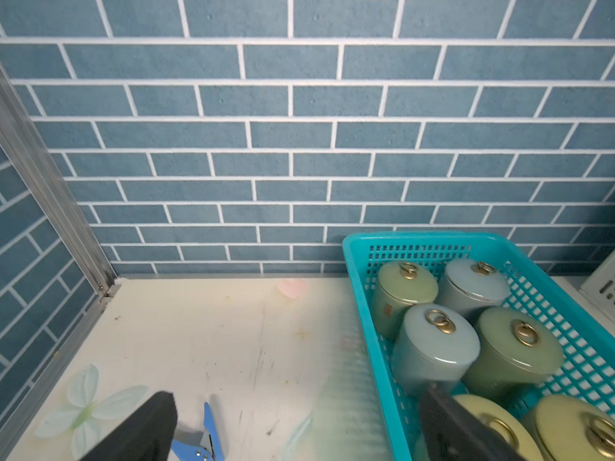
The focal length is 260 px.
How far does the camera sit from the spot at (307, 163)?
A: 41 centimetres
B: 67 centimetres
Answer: A: 41 centimetres
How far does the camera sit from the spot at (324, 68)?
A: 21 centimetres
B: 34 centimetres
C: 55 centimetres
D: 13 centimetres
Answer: B: 34 centimetres
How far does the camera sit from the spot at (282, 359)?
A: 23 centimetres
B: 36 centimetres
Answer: B: 36 centimetres
